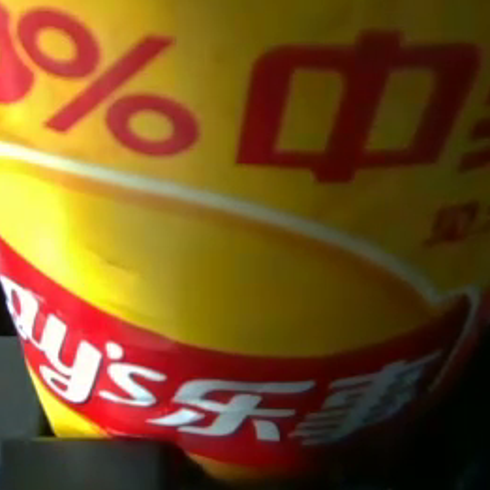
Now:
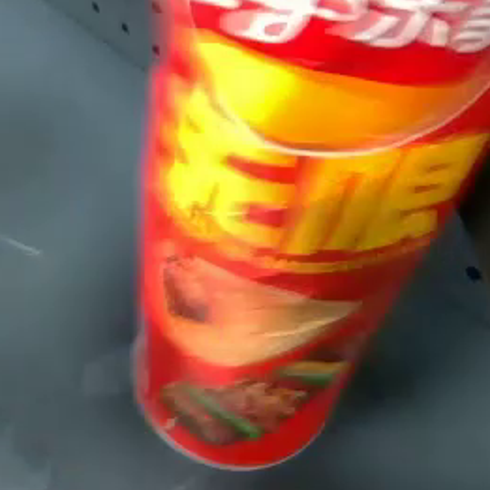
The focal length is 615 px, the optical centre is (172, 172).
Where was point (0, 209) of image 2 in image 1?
hidden
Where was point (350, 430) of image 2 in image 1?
out of view
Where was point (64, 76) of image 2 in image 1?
hidden
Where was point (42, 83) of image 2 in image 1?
hidden
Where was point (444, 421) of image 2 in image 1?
out of view
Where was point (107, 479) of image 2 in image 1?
out of view
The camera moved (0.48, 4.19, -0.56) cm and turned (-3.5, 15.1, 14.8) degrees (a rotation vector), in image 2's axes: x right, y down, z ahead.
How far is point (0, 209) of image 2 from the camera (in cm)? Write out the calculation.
Match in image 1: hidden, so can't triangulate
Estimated depth: about 25.7 cm
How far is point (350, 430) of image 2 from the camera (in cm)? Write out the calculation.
Match in image 1: out of view, so can't triangulate
Estimated depth: about 20.4 cm
